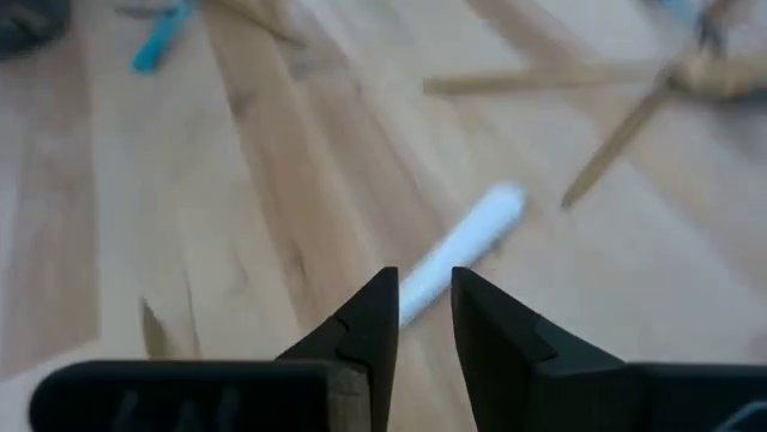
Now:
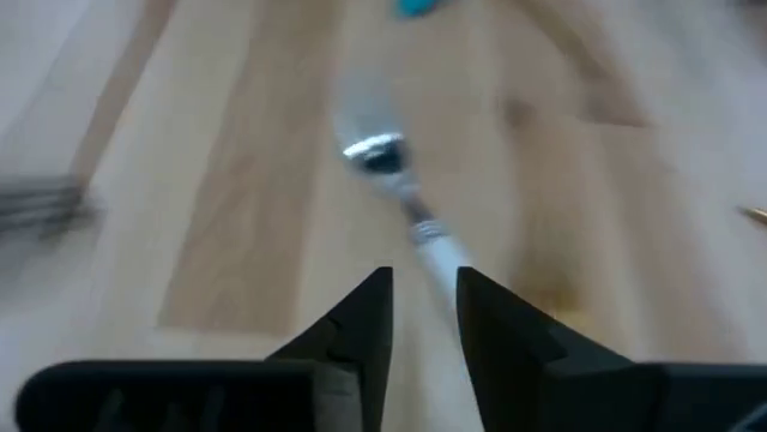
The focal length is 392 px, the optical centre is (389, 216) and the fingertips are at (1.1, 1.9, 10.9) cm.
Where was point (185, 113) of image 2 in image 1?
out of view
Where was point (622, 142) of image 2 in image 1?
[325, 84]
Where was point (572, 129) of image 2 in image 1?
[286, 94]
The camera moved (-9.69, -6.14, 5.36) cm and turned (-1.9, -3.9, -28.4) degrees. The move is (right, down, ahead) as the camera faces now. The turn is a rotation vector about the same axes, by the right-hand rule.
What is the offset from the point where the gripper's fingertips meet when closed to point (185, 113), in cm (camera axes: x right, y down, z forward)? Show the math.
Same point in image 1: out of view, so can't triangulate
Depth ≈ 18.3 cm
Right of the camera = (x - centre x) * depth / focal length = (185 - 389) * 18.3 / 392 = -9.5 cm
Down from the camera = (y - centre y) * depth / focal length = (113 - 216) * 18.3 / 392 = -4.8 cm
From the fingertips = (right, down, depth) - fingertips = (-9.5, -4.8, 18.3) - (1.1, 1.9, 10.9) = (-10.6, -6.7, 7.4) cm
Would closing now pinch that exact spot? no
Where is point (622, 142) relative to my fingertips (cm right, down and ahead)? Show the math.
Same point in image 1: (325, 84)
Lens distortion: small
With the camera's turn undone = (325, 84) rotated by (1.9, 3.9, 28.4) degrees = (424, 62)
Disparity in x = 424 - 622 = -198 px
Pixels from centre = 424 - 389 = 35 px
Depth = (focal length * move right - pixels from centre * move ahead) / disparity = (392 * (-9.69) - 35 * 5.36) / (-198) = (-3798.48 - 187.6) / (-198) = -3986.08 / (-198) = 20.1 cm
Right of the camera ≈ 12.1 cm
Down from the camera ≈ -3.9 cm
From the fingertips = (right, down, depth) - fingertips = (12.1, -3.9, 20.1) - (1.1, 1.9, 10.9) = (11.0, -5.8, 9.2) cm
Would closing now pinch that exact spot? no
